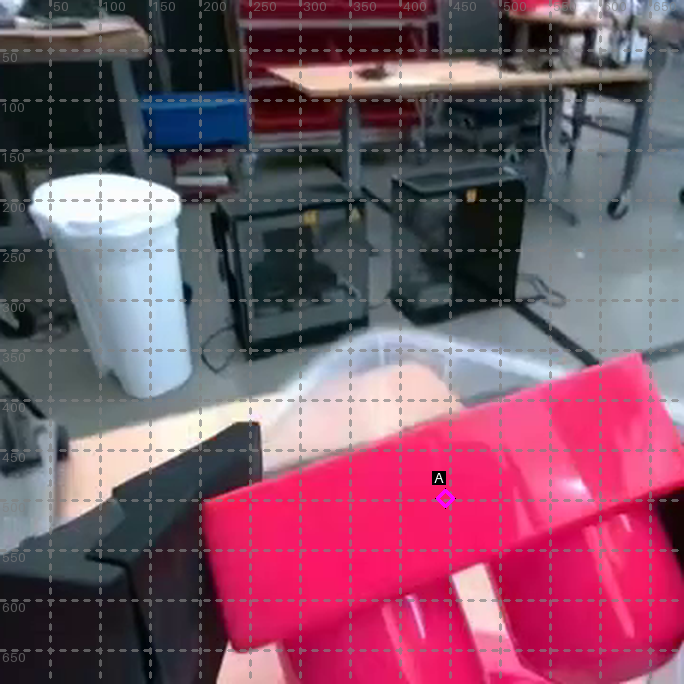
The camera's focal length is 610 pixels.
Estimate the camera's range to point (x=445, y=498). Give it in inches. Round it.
3
